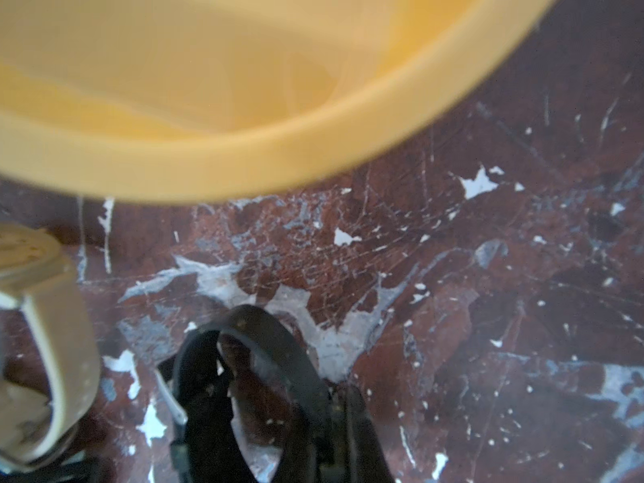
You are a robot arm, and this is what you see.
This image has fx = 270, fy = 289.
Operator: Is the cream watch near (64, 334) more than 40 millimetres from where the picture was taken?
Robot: Yes.
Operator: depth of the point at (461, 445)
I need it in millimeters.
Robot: 102 millimetres.
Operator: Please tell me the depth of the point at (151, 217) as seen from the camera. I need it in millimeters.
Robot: 94 millimetres.
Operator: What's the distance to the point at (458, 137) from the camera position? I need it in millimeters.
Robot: 92 millimetres.
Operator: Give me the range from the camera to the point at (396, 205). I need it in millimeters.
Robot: 94 millimetres.
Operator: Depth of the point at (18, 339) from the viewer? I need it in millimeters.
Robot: 98 millimetres.
